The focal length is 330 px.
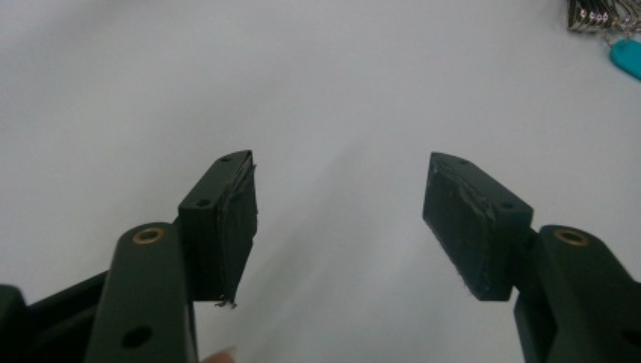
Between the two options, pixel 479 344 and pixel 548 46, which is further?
pixel 548 46

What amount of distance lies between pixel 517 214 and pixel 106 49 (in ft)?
0.686

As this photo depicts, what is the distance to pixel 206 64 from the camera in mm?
179

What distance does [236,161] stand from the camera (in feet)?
0.321

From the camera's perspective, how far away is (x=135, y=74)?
0.174m

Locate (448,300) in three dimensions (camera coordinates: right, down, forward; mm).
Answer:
(57, 53, 143)

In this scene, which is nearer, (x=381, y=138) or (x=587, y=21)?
(x=381, y=138)

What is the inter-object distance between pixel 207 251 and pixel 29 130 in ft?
0.483

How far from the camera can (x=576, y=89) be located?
19.0 cm

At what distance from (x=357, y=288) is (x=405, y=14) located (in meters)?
0.166

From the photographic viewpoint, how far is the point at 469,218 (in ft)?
0.274

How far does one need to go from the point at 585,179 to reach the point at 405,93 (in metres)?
0.104

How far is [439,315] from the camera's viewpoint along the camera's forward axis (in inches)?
5.53

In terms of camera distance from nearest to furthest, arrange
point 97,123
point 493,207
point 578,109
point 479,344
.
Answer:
point 493,207 → point 479,344 → point 97,123 → point 578,109

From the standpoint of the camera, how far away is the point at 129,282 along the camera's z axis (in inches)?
2.38

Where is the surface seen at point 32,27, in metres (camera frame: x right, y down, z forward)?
(-0.159, -0.085, 0.181)

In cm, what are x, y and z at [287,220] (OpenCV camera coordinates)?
(-1.4, 1.8, 15.1)

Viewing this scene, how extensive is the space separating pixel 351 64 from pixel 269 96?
0.051 m

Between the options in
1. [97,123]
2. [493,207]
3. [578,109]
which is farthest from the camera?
[578,109]

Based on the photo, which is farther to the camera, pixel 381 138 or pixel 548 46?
pixel 548 46

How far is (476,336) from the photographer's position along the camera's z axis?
13.9 cm

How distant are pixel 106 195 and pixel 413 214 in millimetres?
143

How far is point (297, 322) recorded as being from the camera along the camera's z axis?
0.445ft
